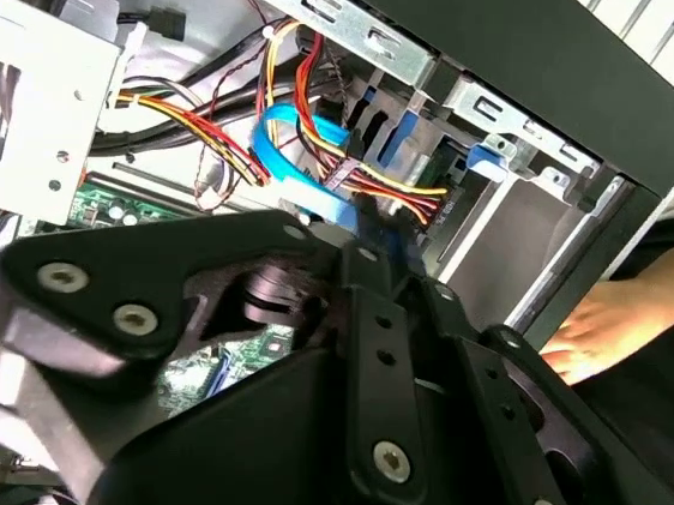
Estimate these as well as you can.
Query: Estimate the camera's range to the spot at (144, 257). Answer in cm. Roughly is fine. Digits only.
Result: 8
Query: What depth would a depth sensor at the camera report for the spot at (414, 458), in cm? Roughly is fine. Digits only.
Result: 7
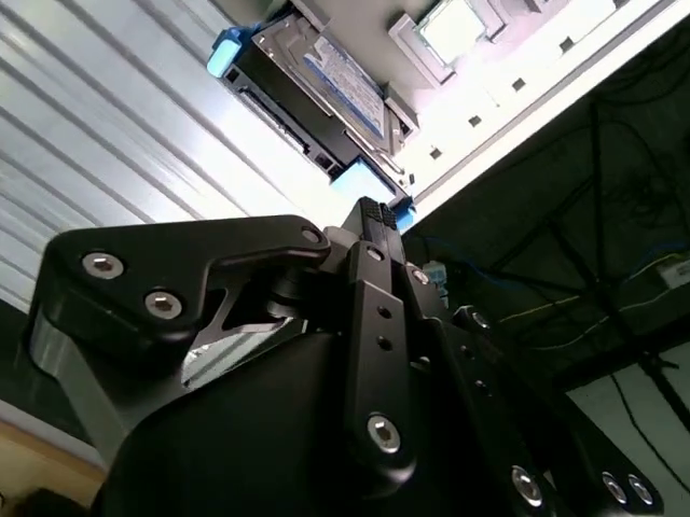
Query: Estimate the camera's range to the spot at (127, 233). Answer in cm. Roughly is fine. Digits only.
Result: 8
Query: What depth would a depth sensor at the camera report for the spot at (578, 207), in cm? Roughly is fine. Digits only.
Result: 125
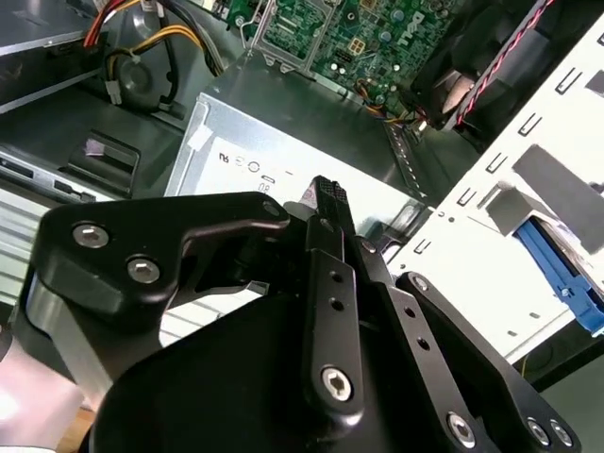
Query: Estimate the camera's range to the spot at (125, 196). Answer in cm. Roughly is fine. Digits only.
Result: 22
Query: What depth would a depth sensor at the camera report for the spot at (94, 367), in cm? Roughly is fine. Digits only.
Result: 6
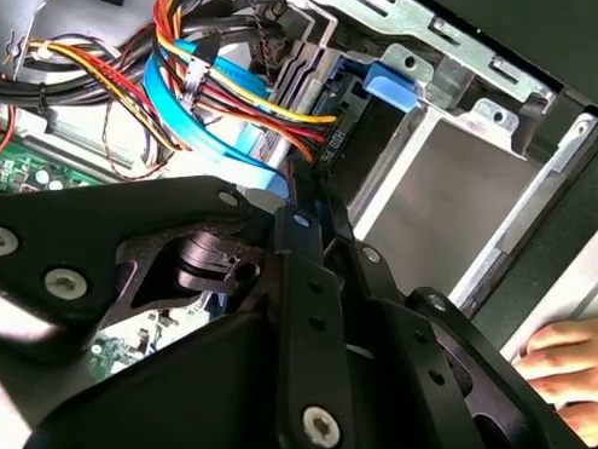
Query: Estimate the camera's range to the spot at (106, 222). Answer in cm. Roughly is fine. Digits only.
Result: 8
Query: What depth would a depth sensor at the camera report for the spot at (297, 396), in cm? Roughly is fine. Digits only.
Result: 7
